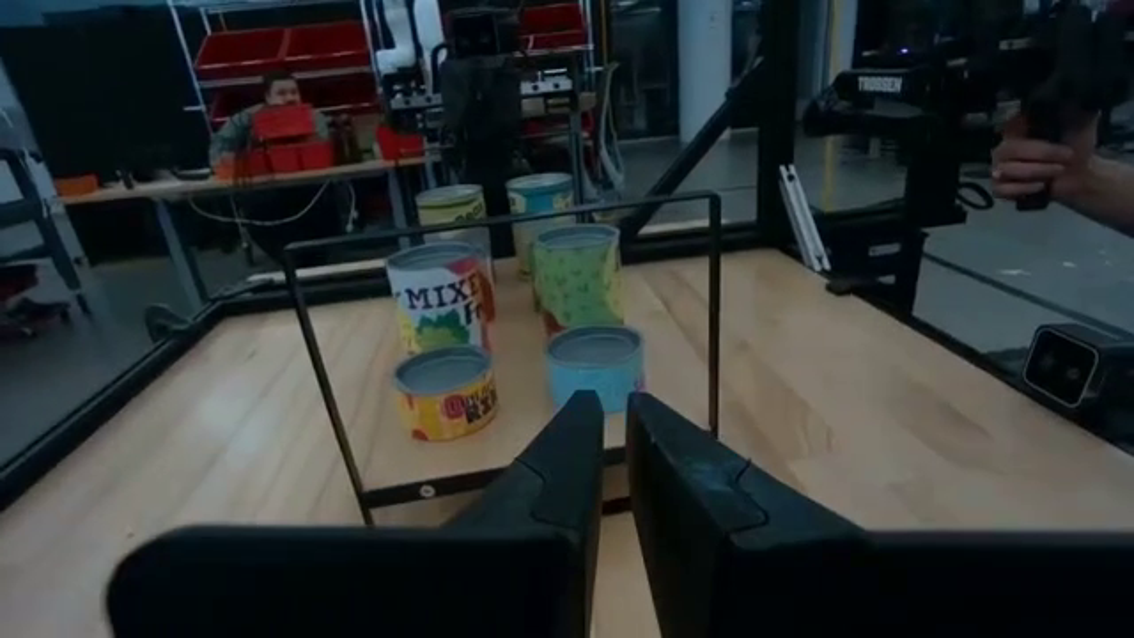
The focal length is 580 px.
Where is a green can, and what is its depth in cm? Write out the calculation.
Pixel: (576, 264)
Endpoints: (535, 282), (620, 278)
Size in pixels = sqrt((620 - 535)^2 + (282 - 278)^2) = 85 px
Real size ≈ 6.3 cm
Depth = focal length * real size / size in pixels = 580 * 6.3 / 85 = 43.0 cm
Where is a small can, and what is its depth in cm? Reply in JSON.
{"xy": [438, 272], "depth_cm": 39.3}
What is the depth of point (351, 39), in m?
3.56
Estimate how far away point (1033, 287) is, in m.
2.86
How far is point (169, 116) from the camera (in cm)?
359.6
